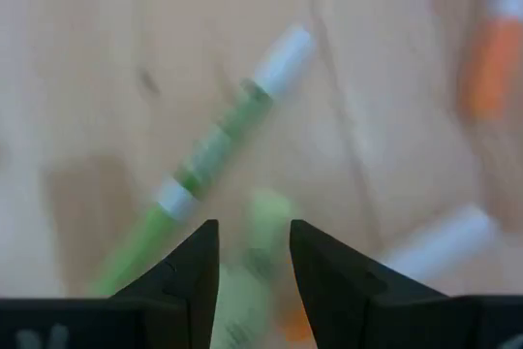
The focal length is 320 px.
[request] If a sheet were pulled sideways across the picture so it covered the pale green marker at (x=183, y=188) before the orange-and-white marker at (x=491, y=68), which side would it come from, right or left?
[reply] left
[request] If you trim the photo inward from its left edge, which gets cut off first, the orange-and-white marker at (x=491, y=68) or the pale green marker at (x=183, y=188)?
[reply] the pale green marker
